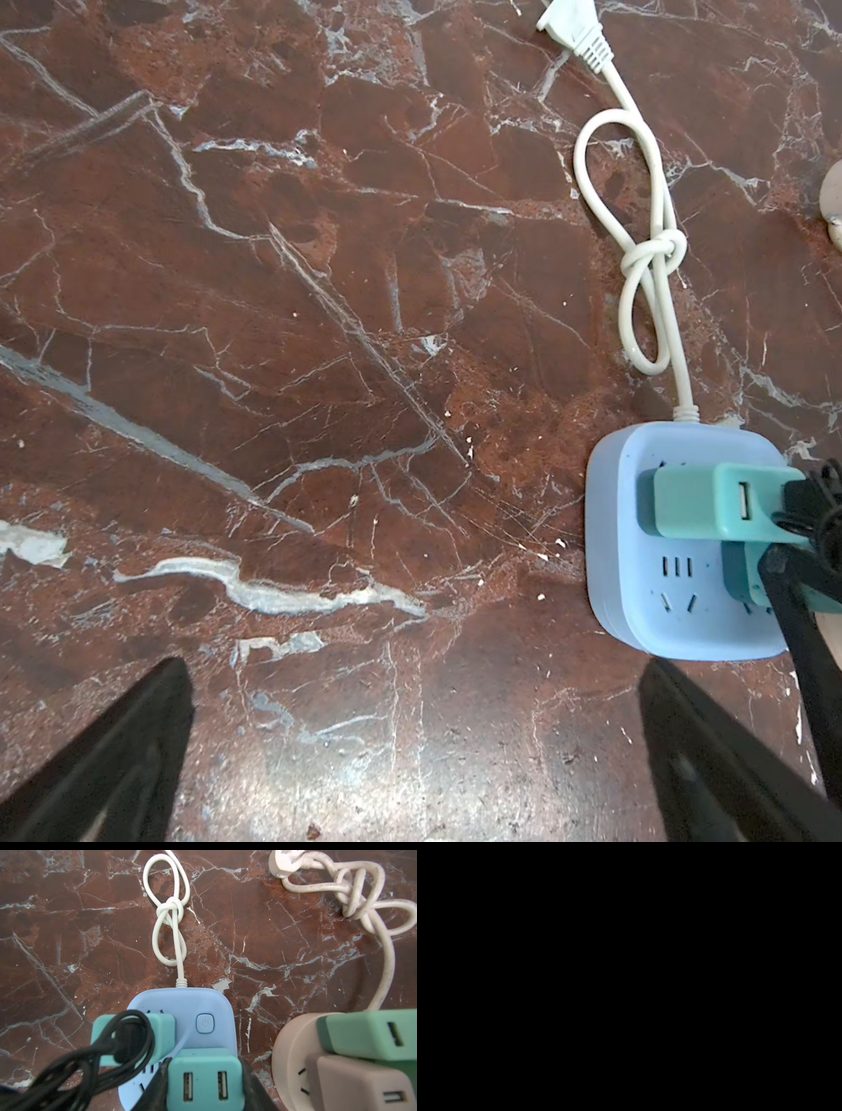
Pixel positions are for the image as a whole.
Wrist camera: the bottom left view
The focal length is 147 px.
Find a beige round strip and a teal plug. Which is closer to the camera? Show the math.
Beige round strip: pixel (291, 1053), depth ≈ 12.3 cm
Teal plug: pixel (205, 1078), depth ≈ 7.6 cm
Depths: 7.6 < 12.3
Answer: teal plug
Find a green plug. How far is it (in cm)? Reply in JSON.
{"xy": [361, 1030], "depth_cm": 9.0}
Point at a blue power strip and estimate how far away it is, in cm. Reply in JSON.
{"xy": [203, 1003], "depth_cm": 12.9}
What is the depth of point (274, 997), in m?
0.162
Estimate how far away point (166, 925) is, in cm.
17.4
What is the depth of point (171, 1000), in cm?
12.9
